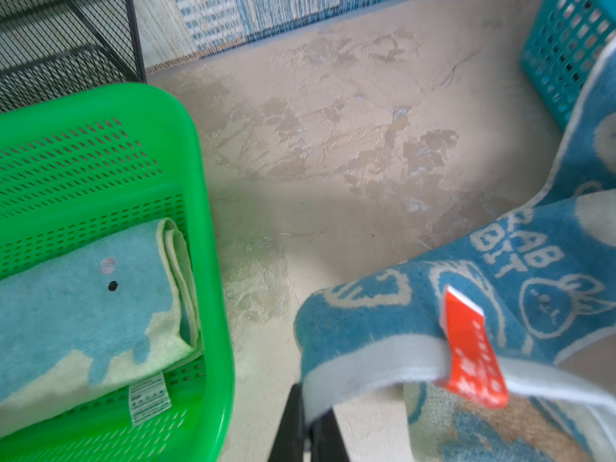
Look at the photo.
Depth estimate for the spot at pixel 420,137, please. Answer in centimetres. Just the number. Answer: 27.3
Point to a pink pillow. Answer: No pink pillow in view
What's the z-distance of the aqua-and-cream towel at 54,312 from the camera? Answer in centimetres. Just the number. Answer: 23.2
